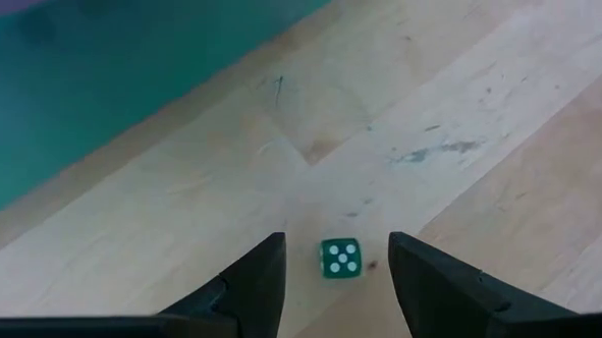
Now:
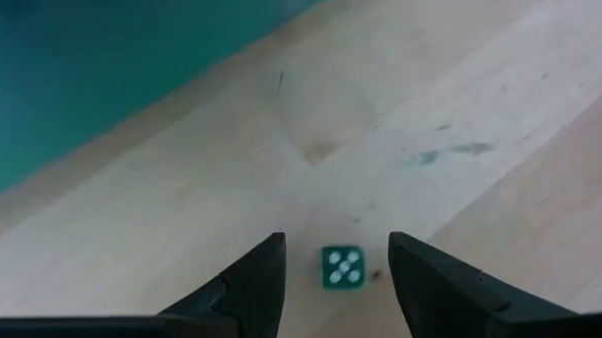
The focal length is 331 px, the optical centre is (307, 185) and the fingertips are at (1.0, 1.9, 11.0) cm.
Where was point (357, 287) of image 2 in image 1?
[354, 277]
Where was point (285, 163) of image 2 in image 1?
[285, 164]
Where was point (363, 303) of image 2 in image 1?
[360, 293]
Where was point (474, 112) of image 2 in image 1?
[460, 113]
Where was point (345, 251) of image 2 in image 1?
[343, 244]
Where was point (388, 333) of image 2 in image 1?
[384, 319]
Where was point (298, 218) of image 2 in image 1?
[299, 215]
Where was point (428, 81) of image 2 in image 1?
[418, 85]
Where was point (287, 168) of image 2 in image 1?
[287, 169]
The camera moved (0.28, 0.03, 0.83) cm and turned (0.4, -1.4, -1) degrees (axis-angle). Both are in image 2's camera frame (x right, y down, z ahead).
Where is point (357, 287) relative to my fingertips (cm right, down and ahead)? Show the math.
Same point in image 1: (354, 277)
Lens distortion: small
With the camera's turn undone = (354, 277) rotated by (-0.4, 1.4, 1) degrees = (361, 281)
Parallax in y = 281 − 287 = -6 px, too small to triangulate
Estimated depth ≈ 11.5 cm
Right of the camera = (x − centre x) × depth / focal length = (357 − 307) × 11.5 / 331 = 1.7 cm
Down from the camera = (y − centre y) × depth / focal length = (287 − 185) × 11.5 / 331 = 3.5 cm
From the fingertips = (right, down, depth) − fingertips = (1.7, 3.5, 11.5) − (1.0, 1.9, 11.0) = (0.7, 1.6, 0.5) cm
Is that point where the fingertips would close? maybe
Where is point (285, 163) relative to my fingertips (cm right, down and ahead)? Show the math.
Same point in image 1: (285, 164)
Lens distortion: small
With the camera's turn undone = (285, 164) rotated by (-0.4, 1.4, 1) degrees = (293, 166)
Parallax in x = 293 − 285 = 8 px, too small to triangulate
Estimated depth ≈ 12.4 cm
Right of the camera = (x − centre x) × depth / focal length = (285 − 307) × 12.4 / 331 = -0.8 cm
Down from the camera = (y − centre y) × depth / focal length = (163 − 185) × 12.4 / 331 = -0.8 cm
From the fingertips = (right, down, depth) − fingertips = (-0.8, -0.8, 12.4) − (1.0, 1.9, 11.0) = (-1.8, -2.7, 1.4) cm
Is that point where the fingertips would close? no
